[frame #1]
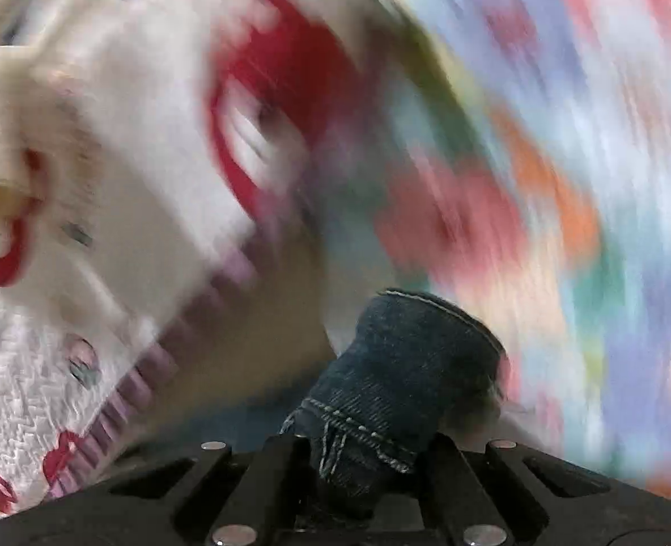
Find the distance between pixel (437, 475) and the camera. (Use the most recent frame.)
7.4 cm
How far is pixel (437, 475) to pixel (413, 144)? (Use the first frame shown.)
38.0 cm
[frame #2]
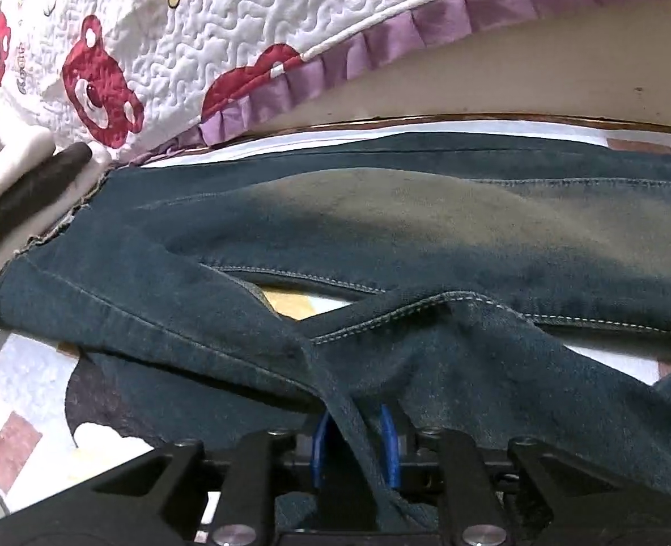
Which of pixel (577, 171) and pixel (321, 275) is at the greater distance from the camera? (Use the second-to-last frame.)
pixel (321, 275)
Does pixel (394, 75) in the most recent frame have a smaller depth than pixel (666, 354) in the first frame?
no
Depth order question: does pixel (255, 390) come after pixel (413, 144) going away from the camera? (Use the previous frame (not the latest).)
yes
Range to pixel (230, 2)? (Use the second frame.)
42.8 cm
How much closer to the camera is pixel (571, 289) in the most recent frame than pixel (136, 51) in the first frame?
23.5 cm
